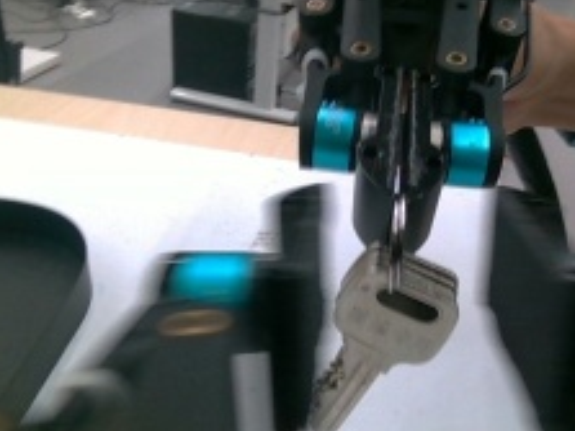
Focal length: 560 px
The surface at [434, 334] is at a depth of 11.2 centimetres.
Out of the surface at [163, 122] and the surface at [473, 287], the one further from the camera is the surface at [163, 122].
Of the surface at [197, 109] and the surface at [137, 176], the camera is farther from the surface at [197, 109].
Along the camera's viewing axis, the surface at [442, 94] is 14.6 centimetres out.
